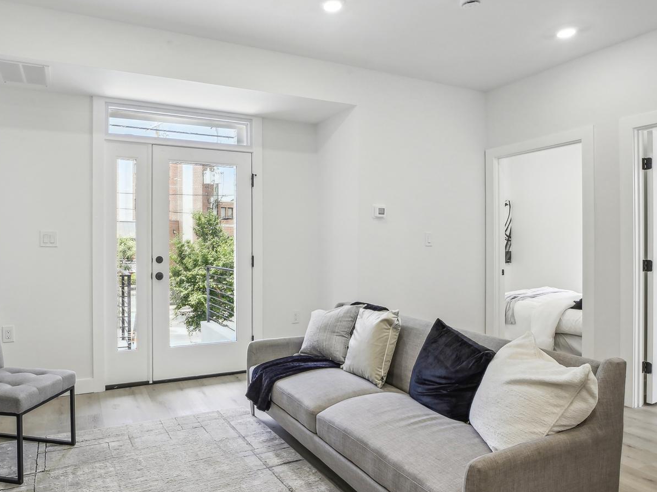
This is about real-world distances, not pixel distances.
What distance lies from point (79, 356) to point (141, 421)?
2.97 feet

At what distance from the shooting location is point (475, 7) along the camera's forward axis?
3136 millimetres

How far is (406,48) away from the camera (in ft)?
12.2

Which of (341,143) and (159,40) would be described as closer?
(159,40)

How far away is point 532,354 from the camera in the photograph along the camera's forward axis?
1.96 metres

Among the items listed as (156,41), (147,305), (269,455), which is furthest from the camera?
(147,305)

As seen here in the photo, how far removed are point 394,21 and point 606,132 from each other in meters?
1.85

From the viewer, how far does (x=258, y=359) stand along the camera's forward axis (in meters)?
3.06

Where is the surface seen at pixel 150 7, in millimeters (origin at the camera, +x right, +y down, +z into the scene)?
(-1132, -1507, 2792)

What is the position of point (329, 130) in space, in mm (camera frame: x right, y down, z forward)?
(-33, -1080, 4413)

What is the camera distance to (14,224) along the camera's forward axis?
314 centimetres

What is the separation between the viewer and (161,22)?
9.83ft

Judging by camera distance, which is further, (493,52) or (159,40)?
(493,52)

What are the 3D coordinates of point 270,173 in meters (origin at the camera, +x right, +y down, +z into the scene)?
(-0.56, -0.67, 4.29)

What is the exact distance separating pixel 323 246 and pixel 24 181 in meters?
2.60

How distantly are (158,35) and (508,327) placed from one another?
13.4 feet

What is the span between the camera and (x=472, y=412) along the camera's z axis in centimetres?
202

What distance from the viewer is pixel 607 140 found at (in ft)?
12.7

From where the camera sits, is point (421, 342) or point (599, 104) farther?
point (599, 104)

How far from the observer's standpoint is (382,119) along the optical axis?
4203 millimetres

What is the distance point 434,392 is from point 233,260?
7.66 feet

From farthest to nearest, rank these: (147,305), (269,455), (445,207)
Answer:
(445,207)
(147,305)
(269,455)

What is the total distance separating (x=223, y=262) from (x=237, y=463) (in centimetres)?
195
